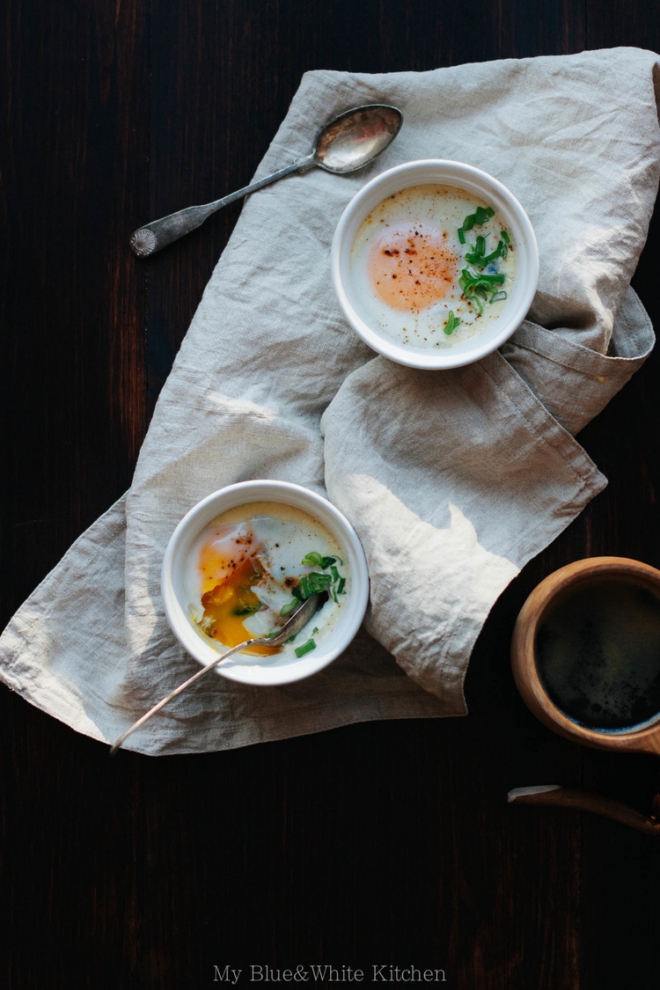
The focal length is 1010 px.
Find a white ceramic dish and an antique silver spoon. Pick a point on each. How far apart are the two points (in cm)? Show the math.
White ceramic dish: at (243, 660), depth ≈ 43.5 cm
Antique silver spoon: at (325, 155), depth ≈ 45.6 cm
Difference in the image plane ≈ 22.8 cm
Depth difference = 45.6 - 43.5 = 2.1 cm
Straight-line distance = sqrt(difference in the image plane^2 + depth difference^2) = sqrt(22.8^2 + 2.1^2) = 22.9 cm
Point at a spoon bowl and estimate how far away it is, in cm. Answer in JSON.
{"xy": [356, 137], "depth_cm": 45.3}
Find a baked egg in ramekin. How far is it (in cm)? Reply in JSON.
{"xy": [434, 264], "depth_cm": 44.2}
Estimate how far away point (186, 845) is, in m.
0.473
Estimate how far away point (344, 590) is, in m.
0.437
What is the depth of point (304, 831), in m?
0.473
